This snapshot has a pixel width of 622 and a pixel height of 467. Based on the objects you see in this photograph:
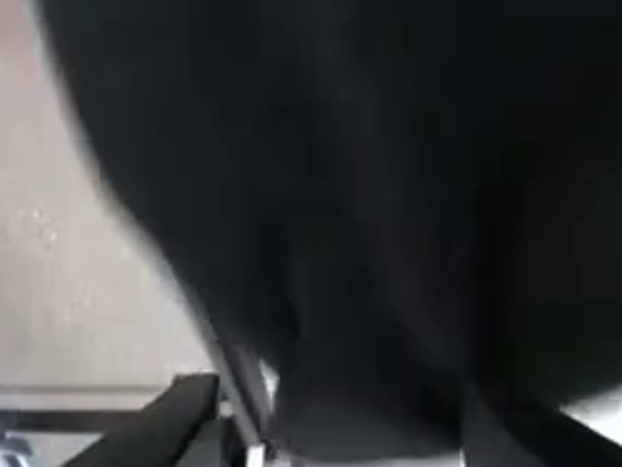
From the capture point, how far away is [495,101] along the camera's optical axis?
0.465 feet

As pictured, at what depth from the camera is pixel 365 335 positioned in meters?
0.128

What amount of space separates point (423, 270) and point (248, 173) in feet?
0.108

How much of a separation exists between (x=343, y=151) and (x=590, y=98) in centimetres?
4.3

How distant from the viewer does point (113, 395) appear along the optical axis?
1716mm

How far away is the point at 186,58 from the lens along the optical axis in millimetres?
133

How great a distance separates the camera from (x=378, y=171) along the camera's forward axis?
135 millimetres

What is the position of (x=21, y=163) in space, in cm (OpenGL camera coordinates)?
(-53.3, 12.8, -145.6)

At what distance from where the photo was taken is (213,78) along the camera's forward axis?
134 mm

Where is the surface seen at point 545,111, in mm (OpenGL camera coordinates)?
(40, 21, -141)

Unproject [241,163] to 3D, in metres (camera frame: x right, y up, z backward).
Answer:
(-0.012, 0.011, -0.134)

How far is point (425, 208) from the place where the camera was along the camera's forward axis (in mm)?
136

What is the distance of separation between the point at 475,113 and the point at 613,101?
22 millimetres

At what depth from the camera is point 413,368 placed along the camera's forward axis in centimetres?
12.7

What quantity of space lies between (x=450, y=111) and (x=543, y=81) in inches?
0.65

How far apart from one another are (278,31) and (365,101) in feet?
0.061

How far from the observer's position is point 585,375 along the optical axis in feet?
0.438
